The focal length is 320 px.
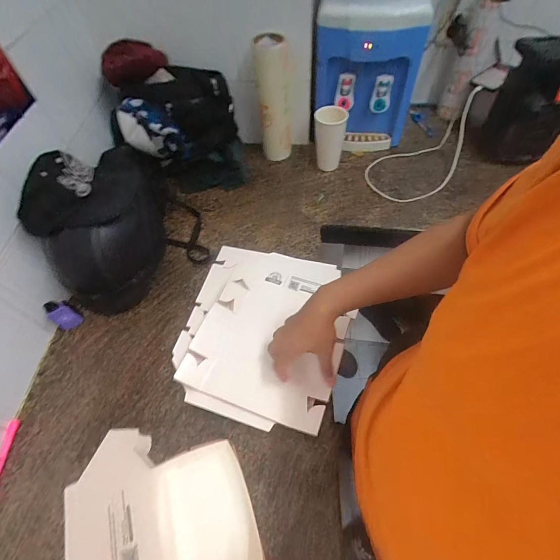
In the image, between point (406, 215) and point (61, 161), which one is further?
point (406, 215)

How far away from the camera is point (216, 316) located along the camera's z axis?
662 millimetres

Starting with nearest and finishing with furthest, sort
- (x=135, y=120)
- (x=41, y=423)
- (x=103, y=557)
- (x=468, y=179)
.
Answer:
(x=103, y=557) < (x=41, y=423) < (x=135, y=120) < (x=468, y=179)

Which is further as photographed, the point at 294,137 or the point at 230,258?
the point at 294,137

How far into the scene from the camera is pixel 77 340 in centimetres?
70.1

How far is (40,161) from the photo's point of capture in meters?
0.597

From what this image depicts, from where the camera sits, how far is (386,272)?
470mm

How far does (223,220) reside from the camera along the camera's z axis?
87.1 cm

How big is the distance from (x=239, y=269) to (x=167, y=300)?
0.182 metres

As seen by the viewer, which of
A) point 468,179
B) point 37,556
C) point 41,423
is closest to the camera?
point 37,556

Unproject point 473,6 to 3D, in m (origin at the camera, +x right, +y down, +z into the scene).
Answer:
(0.504, -0.712, 0.832)

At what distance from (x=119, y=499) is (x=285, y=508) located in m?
0.266

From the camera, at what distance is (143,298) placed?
74.2 centimetres

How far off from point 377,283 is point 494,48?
86.8 centimetres

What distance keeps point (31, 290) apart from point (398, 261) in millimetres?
697

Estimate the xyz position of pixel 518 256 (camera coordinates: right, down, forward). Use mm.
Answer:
(172, -17, 231)

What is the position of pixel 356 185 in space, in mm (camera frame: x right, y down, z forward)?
(219, -271, 917)

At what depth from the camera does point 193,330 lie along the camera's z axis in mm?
671

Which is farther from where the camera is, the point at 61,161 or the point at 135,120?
the point at 135,120

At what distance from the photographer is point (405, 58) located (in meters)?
0.808

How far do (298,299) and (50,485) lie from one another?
557 mm

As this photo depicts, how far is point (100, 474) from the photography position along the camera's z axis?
1.277 ft

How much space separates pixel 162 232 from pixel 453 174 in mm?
828
